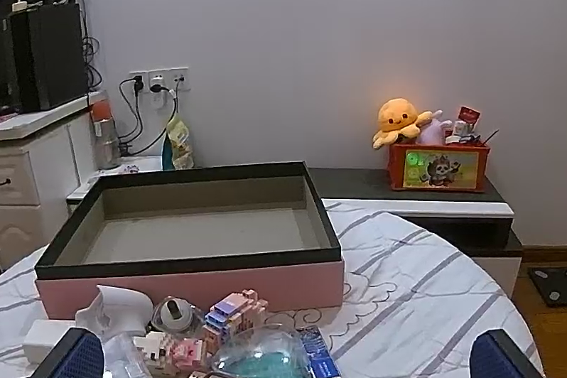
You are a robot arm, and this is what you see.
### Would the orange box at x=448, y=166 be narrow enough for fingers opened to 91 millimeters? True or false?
false

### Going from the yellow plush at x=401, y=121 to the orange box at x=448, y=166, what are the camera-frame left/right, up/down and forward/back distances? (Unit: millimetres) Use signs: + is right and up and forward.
(162, -147, -3)

